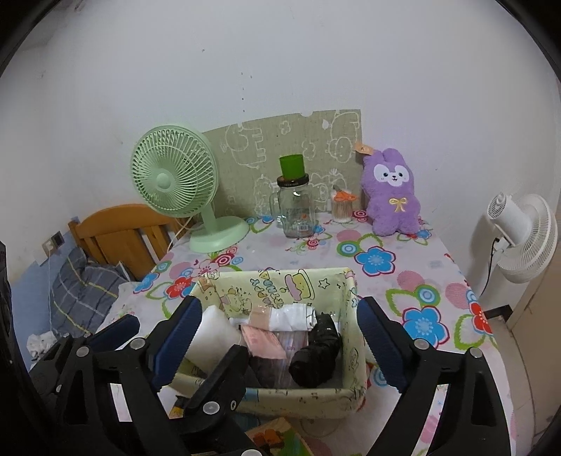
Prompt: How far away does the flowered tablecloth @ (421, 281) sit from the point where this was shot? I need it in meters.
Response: ~0.315 m

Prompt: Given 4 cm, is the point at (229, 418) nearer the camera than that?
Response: Nope

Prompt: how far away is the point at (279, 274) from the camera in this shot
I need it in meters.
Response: ~0.259 m

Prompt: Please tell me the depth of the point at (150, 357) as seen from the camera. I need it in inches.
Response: ~2.5 in

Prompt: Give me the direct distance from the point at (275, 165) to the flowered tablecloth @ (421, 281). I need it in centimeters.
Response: ~45.6 cm

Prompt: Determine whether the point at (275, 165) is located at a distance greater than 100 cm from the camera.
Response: Nope

